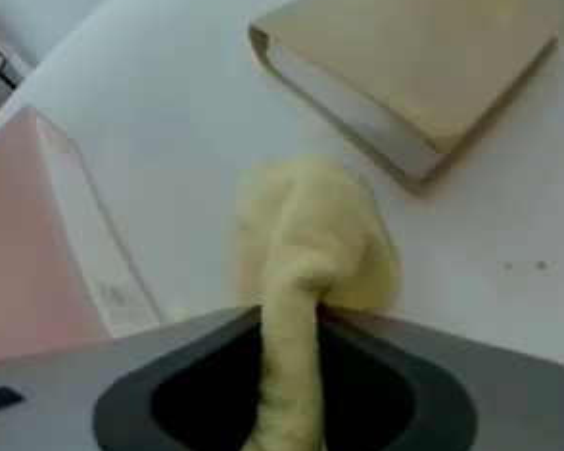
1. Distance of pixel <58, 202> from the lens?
0.138 metres.
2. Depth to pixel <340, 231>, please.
0.115 metres.
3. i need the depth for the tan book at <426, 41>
0.130 metres.
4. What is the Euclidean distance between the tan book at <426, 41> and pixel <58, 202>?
0.223 metres.
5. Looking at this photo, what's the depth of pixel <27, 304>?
0.111 metres.
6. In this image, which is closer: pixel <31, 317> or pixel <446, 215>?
Pixel <31, 317>.
